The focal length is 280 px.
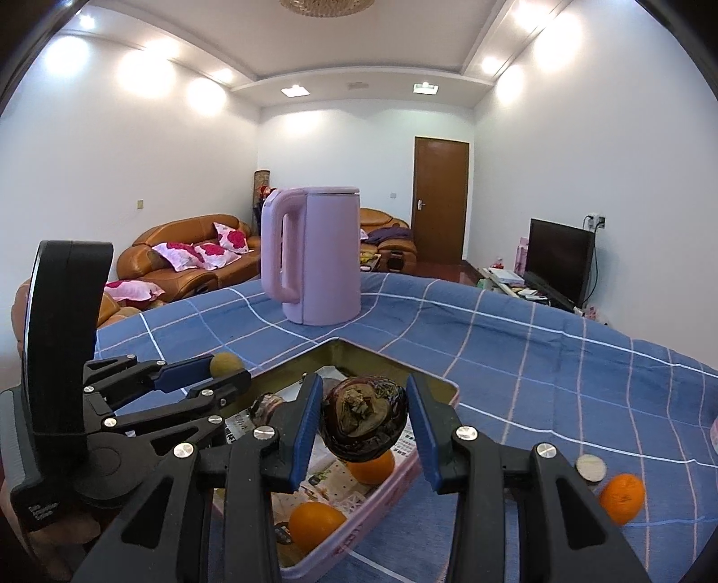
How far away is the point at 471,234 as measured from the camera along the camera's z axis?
3884mm

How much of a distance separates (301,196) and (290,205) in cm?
2.3

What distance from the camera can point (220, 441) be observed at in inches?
4.19

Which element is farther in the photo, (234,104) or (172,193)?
(234,104)

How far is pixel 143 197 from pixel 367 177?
10.233 feet

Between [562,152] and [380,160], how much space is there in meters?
2.913

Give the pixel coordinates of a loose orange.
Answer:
(622,498)

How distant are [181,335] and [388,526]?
36.0 centimetres

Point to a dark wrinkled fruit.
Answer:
(365, 424)

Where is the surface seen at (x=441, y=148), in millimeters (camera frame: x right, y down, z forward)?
(1229, -2477, 3609)

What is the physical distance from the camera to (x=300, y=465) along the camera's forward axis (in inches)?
2.71

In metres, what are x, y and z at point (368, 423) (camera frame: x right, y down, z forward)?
(0.003, 0.045, 0.102)

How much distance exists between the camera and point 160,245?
5.990ft

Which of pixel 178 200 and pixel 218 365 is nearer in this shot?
pixel 218 365

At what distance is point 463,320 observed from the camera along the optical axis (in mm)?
391

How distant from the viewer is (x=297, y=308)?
422mm

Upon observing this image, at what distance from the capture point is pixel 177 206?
242.6 cm

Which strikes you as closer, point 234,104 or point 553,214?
point 553,214

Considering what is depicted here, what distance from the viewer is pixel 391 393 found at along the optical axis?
0.110m
